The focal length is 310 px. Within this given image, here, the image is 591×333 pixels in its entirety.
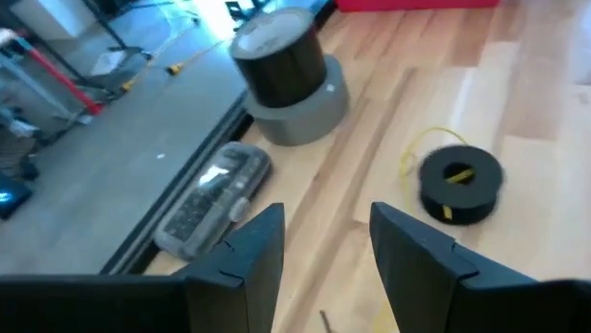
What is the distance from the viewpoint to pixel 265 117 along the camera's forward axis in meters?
0.39

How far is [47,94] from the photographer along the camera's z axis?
261.2cm

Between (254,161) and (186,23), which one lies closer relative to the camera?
(254,161)

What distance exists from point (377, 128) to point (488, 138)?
119 mm

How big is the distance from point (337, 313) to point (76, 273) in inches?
68.77

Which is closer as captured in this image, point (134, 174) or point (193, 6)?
point (134, 174)

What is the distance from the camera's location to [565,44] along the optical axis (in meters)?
0.37

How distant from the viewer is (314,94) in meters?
0.38

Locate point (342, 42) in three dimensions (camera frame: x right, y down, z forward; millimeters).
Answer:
(81, -213, 532)

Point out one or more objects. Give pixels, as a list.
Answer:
- yellow wire (461, 175)

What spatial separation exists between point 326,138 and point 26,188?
101.41 inches

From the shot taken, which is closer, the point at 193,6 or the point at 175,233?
the point at 175,233

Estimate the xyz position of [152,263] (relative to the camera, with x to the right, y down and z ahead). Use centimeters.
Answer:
(-16.8, 11.4, 36.0)

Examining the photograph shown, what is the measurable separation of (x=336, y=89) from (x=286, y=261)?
0.697ft

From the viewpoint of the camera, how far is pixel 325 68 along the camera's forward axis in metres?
0.39

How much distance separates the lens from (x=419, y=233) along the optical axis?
3.09 inches

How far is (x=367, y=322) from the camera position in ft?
0.83

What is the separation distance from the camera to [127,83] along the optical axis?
2787 mm
